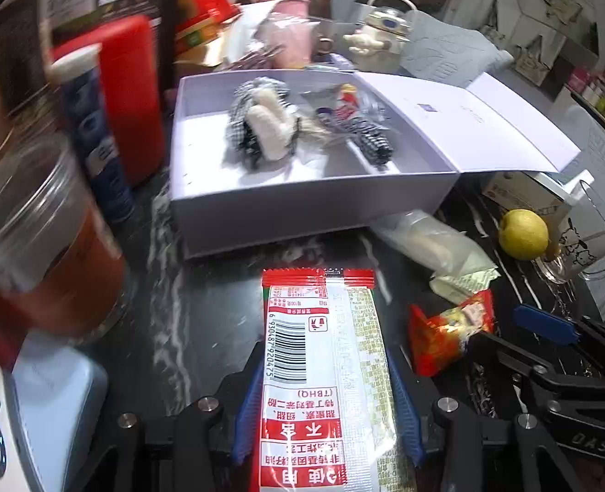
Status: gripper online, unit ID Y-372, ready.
Please verify whether the lens is less than 2.2 inches from the point at column 500, row 342. -> No
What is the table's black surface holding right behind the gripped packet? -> An open pale box
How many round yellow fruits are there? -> There is one round yellow fruit.
Which one is closer up, the point at column 95, row 188 or the point at column 484, row 165? -> The point at column 95, row 188
Need the closer of the point at column 415, row 49 and the red-and-white snack packet seen at column 321, row 407 to the camera. -> The red-and-white snack packet seen at column 321, row 407
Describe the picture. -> A black gripper holds a packet with red and white printing over a cluttered dark marbled table, with an open pale box, a yellow fruit, a small red packet and a jar around it.
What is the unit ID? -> Y-372
Find the depth of the open white box seen at column 307, row 204. -> 7.5 inches
